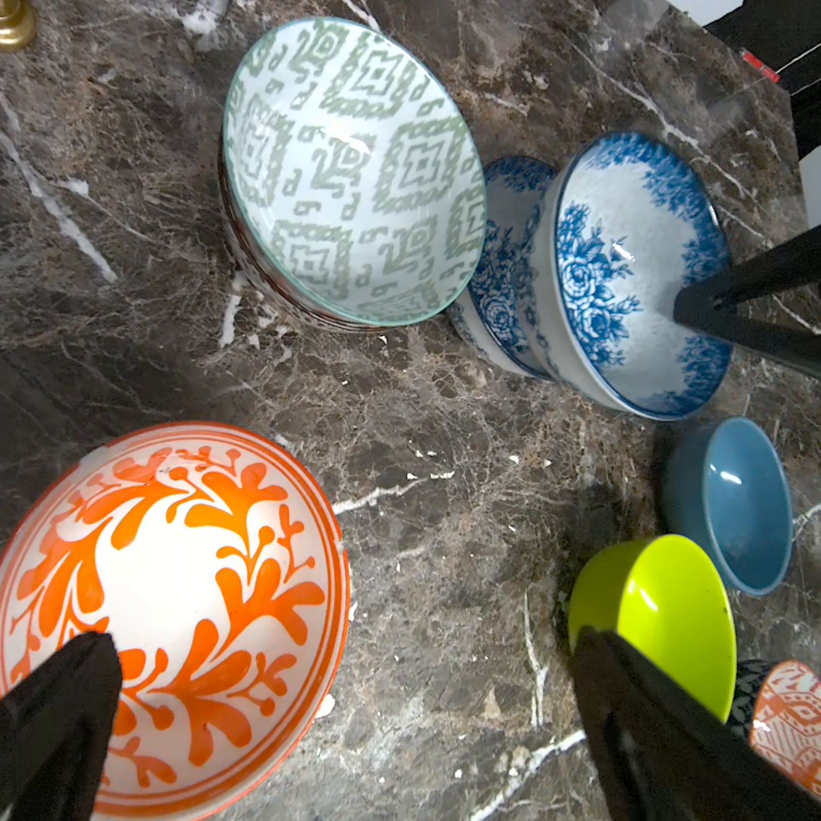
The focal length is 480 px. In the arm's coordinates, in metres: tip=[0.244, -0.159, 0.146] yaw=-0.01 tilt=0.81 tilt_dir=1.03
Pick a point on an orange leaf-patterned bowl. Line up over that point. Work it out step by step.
Orange leaf-patterned bowl: at (162, 612)
Going straight down, the gripper lands at: (213, 569)
Offset right in the picture ≈ -0.019 m
Offset up in the picture ≈ -0.013 m
Picture right, in the arm's axes = (cos(yaw), sin(yaw)) = (cos(-0.01), sin(-0.01)) = (1.000, -0.010)
Picture up, in the arm's axes = (-sin(yaw), cos(yaw)) = (0.010, 1.000)
Move = offset right × picture right + offset up × picture up = -0.019 × (1.000, -0.010) + (-0.013) × (0.010, 1.000) = (-0.019, -0.013) m
Goal = tip + move = (0.244, -0.159) + (-0.019, -0.013) = (0.225, -0.172) m
Length of the move = √((-0.019)² + (-0.013)²) = 0.023 m
Lined up before moving (within 0.02 m)? 0.023 ≥ 0.02, so no
